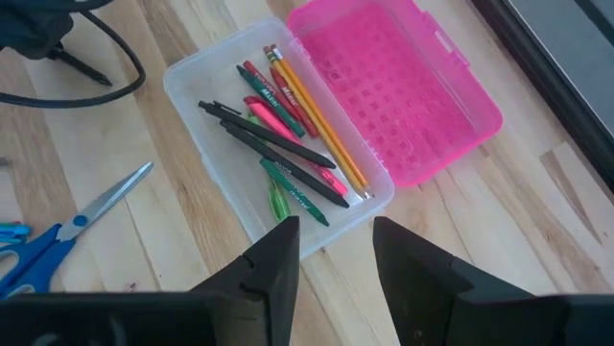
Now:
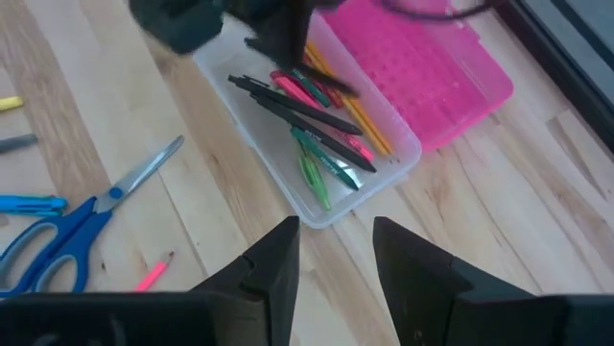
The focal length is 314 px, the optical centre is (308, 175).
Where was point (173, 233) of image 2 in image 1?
[136, 264]
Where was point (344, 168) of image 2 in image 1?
[315, 203]
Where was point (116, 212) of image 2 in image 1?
[80, 241]
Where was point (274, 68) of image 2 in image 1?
[249, 93]
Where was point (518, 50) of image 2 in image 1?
[514, 75]
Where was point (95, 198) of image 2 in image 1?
[59, 225]
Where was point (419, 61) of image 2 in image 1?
[405, 87]
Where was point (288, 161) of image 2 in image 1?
[257, 193]
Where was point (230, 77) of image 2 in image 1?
[201, 103]
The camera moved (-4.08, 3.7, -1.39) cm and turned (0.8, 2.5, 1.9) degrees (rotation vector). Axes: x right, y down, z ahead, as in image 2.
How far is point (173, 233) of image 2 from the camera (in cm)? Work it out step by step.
Match in image 1: (136, 264)
Lens distortion: small
Without the rotation = (136, 264) rotated by (-0.8, -2.5, -1.9) degrees = (120, 277)
Disparity in x = 120 - 173 = -53 px
Pixels from centre = 120 - 308 = -188 px
Depth = (focal length * move right - pixels from centre * move ahead) / disparity = (314 * (-4.08) - (-188) * (-1.39)) / (-53) = (-1281.12 - 261.32) / (-53) = -1542.44 / (-53) = 29.1 cm
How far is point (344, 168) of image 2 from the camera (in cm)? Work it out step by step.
Match in image 1: (315, 203)
Lens distortion: small
Without the rotation = (315, 203) rotated by (-0.8, -2.5, -1.9) degrees = (302, 207)
Disparity in x = 302 - 344 = -42 px
Pixels from centre = 302 - 308 = -6 px
Depth = (focal length * move right - pixels from centre * move ahead) / disparity = (314 * (-4.08) - (-6) * (-1.39)) / (-42) = (-1281.12 - 8.34) / (-42) = -1289.46 / (-42) = 30.7 cm
